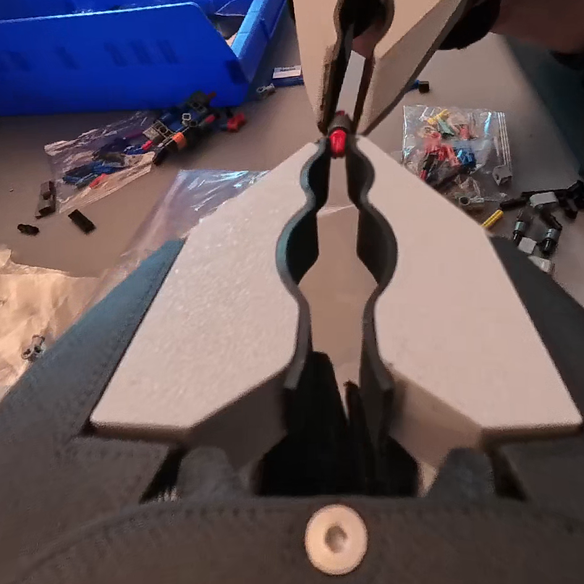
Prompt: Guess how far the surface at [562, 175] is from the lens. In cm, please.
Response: Roughly 29.8 centimetres.

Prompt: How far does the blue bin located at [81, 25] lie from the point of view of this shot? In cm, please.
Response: Roughly 35.7 centimetres.

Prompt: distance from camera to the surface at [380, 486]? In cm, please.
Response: Roughly 24.3 centimetres.

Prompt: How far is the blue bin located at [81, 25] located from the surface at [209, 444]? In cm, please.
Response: Roughly 38.9 centimetres.

